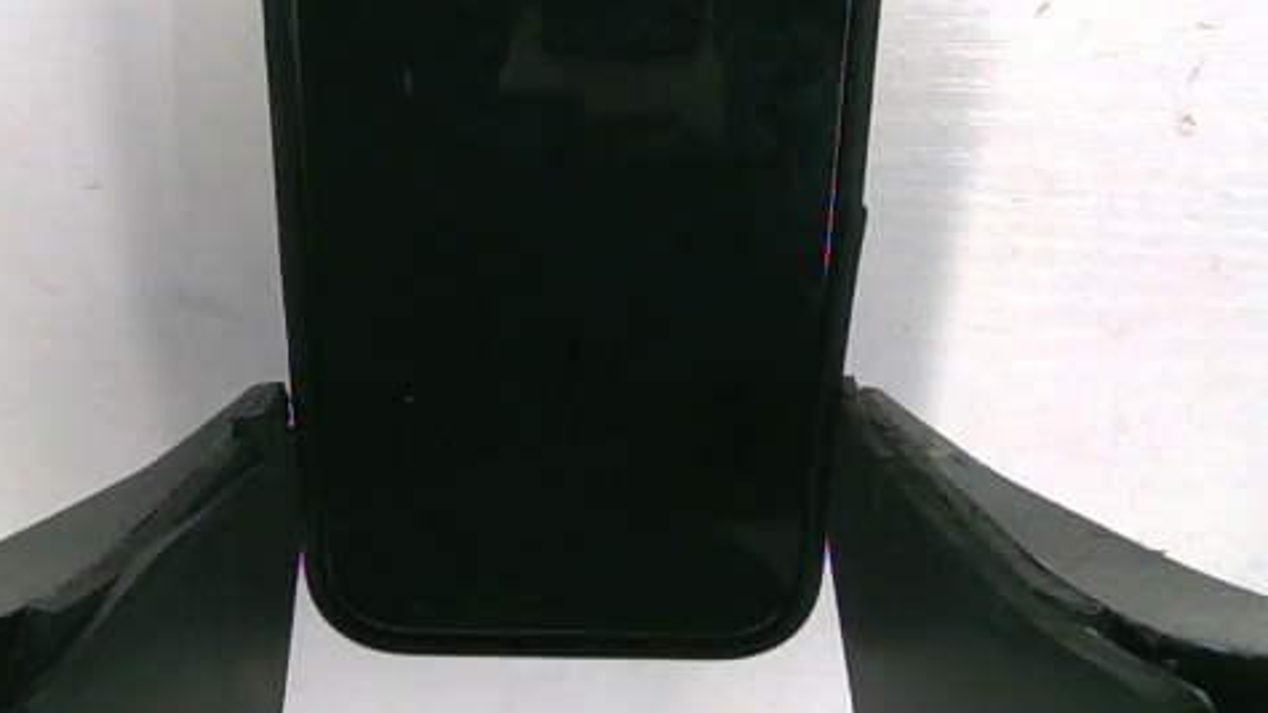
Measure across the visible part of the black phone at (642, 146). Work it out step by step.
True size ≈ 7.0 cm
Edges: (281, 146), (850, 146)
Size in the image = 850 - 281 = 569 px
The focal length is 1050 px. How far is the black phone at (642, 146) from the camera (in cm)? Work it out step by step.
Distance from the camera = focal length × true size / size in the image = 1050 × 7.0 / 569 = 12.9 cm
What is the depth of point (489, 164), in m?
0.13
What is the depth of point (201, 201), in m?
0.16
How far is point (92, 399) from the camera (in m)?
0.17
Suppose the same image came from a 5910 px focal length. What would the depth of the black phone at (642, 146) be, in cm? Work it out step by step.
Distance from the camera = focal length × true size / size in the image = 5910 × 7.0 / 569 = 72.7 cm
